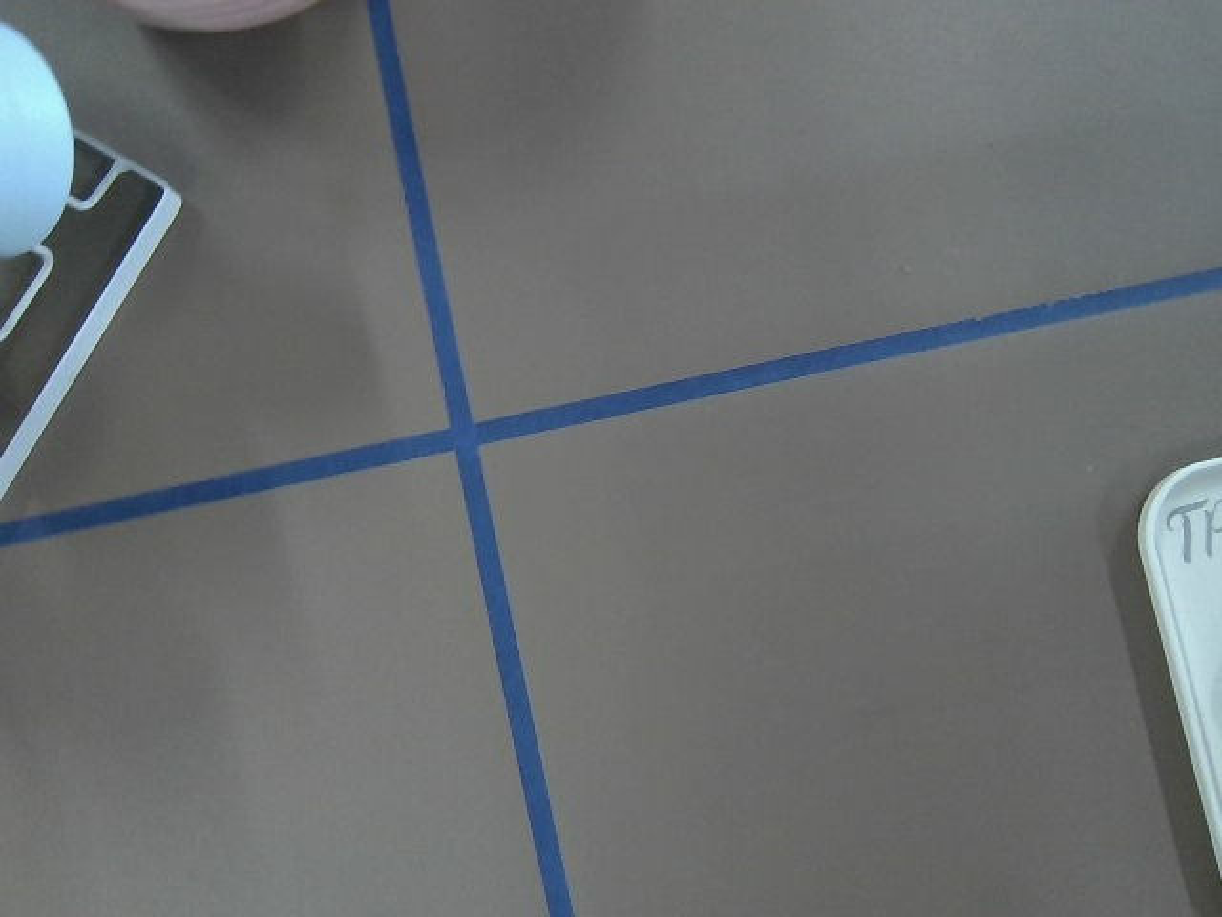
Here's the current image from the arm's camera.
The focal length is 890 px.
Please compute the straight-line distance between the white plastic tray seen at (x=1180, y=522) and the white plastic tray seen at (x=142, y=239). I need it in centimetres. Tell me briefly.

Roughly 47.3 cm in a straight line.

